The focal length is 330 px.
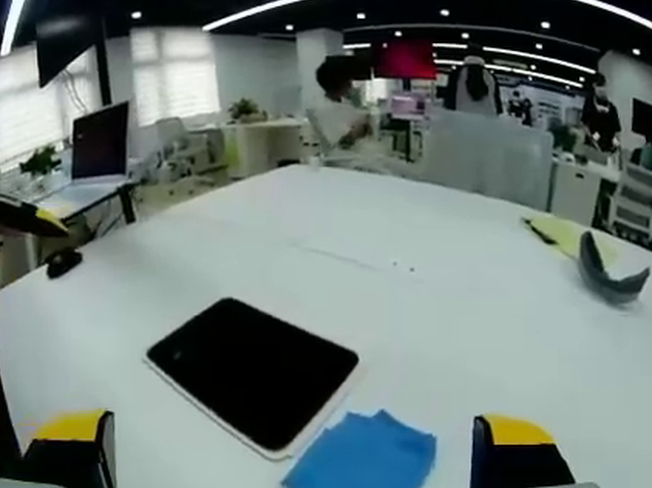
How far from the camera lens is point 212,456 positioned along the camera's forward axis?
0.239 metres

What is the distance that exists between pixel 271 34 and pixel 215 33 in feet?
4.409

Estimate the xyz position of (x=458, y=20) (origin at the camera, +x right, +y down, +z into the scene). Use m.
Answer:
(2.594, -4.165, 4.667)

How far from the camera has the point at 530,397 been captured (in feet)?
0.951

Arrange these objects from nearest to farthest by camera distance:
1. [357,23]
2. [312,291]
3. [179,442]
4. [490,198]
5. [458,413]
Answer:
[179,442], [458,413], [312,291], [490,198], [357,23]

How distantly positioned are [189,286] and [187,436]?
0.950 ft

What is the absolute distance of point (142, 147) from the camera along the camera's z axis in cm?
391.1

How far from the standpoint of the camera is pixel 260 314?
429mm

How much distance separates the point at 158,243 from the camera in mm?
666

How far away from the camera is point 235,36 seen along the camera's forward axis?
506.3cm

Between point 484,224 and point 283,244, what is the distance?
489 mm

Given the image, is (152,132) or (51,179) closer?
(51,179)

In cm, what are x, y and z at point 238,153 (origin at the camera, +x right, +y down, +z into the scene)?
(-106.9, -115.8, 390.2)

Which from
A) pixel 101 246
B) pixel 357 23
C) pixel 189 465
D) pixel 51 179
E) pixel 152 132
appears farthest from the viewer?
pixel 357 23

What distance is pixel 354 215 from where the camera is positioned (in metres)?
0.781

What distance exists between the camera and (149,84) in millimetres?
4054

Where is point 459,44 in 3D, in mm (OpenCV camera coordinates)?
(2939, -4229, 5531)

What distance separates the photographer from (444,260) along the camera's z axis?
581 mm

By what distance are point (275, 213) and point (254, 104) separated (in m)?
3.987

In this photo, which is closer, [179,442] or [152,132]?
[179,442]

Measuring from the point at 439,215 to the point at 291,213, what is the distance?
37.1 cm

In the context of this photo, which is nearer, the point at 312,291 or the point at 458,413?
the point at 458,413

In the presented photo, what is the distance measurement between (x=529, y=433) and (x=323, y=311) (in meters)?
0.381
